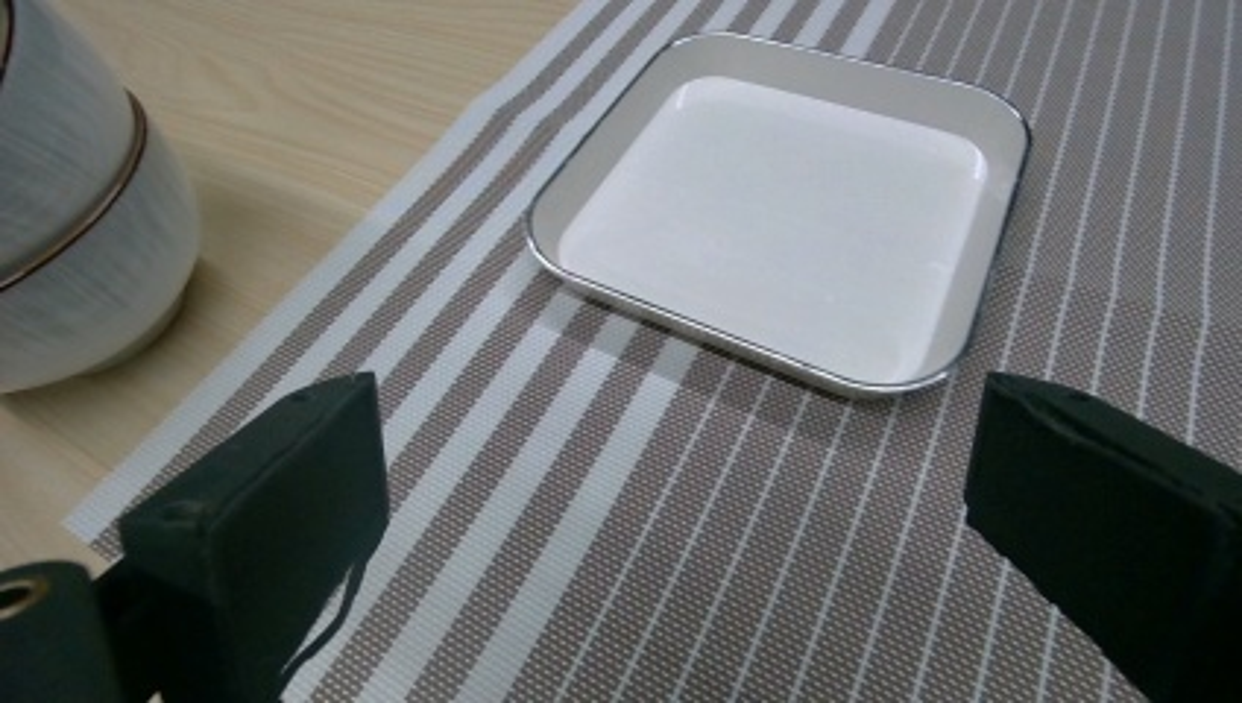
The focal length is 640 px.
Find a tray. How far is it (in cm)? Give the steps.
Location: (774, 203)
Edges: (582, 137), (987, 265)
Size in pixels = √((987 - 582)² + (265 - 137)²) = 425 px
Physical size ≈ 15.2 cm
Distance = focal length · physical size / size in pixels = 640 · 15.2 / 425 = 22.9 cm
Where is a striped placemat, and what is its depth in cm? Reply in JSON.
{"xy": [678, 534], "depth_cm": 17.8}
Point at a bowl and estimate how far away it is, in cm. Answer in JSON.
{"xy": [92, 297], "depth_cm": 18.7}
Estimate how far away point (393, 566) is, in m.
0.180
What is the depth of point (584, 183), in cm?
24.8
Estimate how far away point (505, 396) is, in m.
0.208
